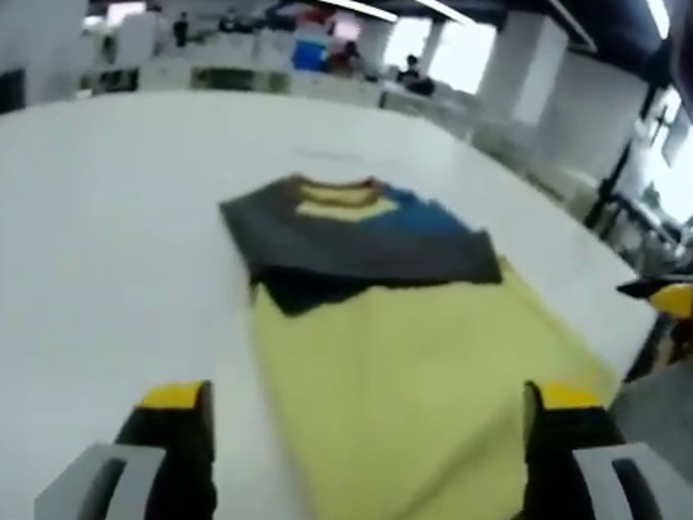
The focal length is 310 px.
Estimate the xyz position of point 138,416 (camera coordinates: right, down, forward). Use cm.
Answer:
(-6.3, 4.7, 6.9)

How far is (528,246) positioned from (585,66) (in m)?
5.37

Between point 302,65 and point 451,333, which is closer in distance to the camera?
point 451,333

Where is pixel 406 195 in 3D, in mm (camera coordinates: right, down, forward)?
(91, -98, 462)

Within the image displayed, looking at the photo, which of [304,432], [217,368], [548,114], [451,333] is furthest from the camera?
[548,114]

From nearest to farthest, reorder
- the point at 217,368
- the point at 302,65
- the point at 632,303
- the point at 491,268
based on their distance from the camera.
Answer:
the point at 217,368
the point at 491,268
the point at 632,303
the point at 302,65

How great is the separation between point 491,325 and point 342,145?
1.613ft

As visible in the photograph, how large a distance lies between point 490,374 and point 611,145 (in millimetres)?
5154

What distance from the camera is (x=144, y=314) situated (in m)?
0.20

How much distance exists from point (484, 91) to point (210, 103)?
4.51 metres

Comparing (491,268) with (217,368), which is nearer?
(217,368)

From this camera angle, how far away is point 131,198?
308 mm

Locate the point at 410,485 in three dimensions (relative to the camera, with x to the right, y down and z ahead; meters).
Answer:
(0.035, 0.131, 0.143)

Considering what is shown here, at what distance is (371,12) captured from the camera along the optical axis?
5.46 meters

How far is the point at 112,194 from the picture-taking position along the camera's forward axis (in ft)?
1.00

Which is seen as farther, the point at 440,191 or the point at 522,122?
the point at 522,122

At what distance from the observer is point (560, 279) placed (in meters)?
0.40

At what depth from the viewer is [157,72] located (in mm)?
1599

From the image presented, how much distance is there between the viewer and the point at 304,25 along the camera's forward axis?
5.38m

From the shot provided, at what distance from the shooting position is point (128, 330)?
0.606ft

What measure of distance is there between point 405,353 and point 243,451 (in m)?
0.14

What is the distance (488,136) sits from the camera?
10.625ft

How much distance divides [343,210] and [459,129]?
7.663 ft
